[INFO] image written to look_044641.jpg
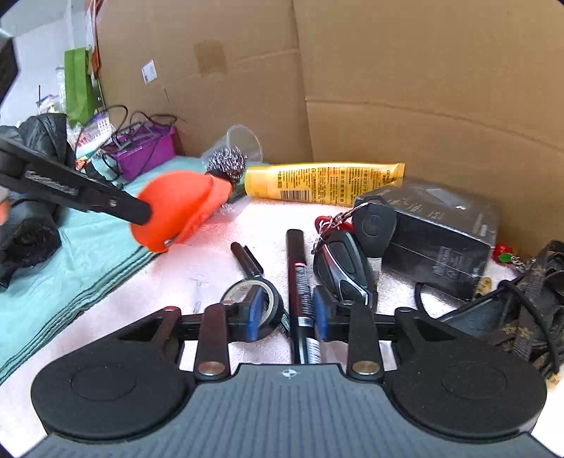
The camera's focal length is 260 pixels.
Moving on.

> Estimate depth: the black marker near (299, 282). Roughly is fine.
15 cm
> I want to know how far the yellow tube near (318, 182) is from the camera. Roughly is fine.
25 cm
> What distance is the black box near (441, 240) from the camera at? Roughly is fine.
14 cm
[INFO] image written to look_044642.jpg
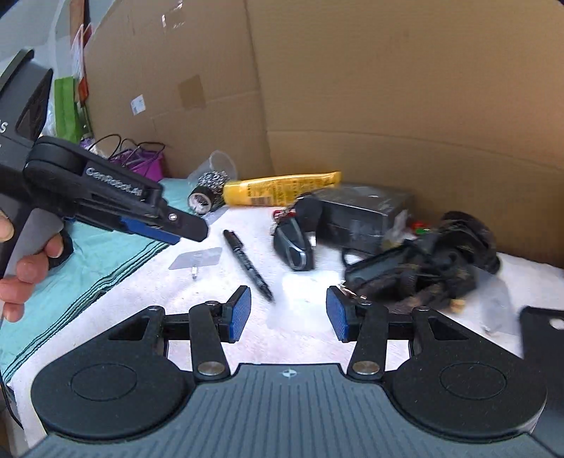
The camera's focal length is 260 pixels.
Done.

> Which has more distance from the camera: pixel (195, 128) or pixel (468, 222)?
pixel (195, 128)
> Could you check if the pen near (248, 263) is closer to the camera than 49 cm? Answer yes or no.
yes
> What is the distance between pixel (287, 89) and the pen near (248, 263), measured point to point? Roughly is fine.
23 cm
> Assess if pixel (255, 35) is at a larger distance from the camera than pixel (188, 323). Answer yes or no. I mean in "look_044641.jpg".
yes
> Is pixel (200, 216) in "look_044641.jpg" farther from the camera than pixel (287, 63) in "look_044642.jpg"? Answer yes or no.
no
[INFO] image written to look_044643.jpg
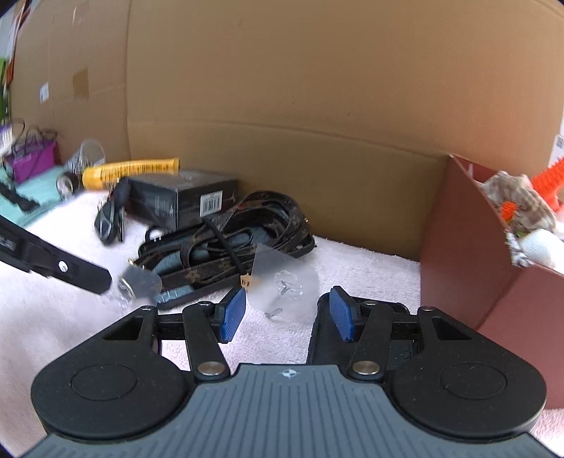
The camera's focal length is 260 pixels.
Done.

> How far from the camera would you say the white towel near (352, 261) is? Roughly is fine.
24 cm
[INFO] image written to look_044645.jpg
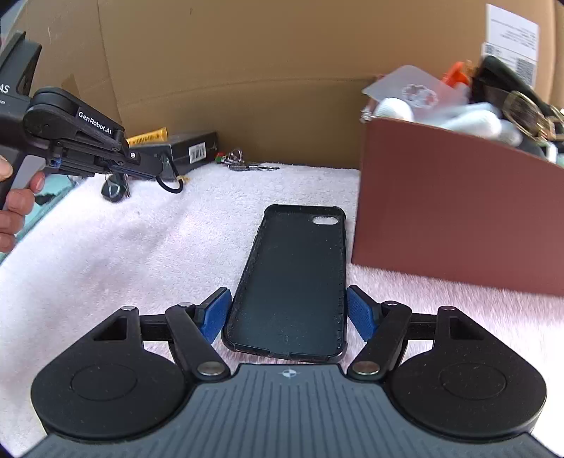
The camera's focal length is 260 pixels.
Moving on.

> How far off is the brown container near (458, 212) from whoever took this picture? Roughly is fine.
13 cm
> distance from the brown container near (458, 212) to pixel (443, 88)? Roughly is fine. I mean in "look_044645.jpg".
9 cm
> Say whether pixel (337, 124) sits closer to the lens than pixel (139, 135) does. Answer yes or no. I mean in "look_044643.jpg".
yes
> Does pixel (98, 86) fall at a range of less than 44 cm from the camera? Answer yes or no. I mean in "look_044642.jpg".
no
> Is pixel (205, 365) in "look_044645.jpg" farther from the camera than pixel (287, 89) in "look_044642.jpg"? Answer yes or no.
no
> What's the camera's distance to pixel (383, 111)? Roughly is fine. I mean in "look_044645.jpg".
12 cm
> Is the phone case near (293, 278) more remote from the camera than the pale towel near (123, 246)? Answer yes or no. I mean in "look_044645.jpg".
no
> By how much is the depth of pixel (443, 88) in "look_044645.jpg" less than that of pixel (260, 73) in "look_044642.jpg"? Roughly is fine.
18 cm
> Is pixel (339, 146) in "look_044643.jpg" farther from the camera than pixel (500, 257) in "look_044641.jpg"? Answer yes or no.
yes
